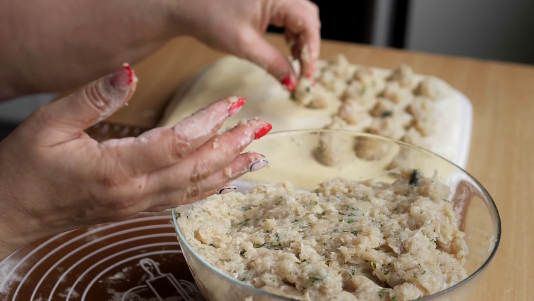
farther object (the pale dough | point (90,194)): the pale dough
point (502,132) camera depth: 90.1 cm
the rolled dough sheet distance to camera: 86.6 cm
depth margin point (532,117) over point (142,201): 42.6 cm
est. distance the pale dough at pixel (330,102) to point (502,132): 20.1 cm
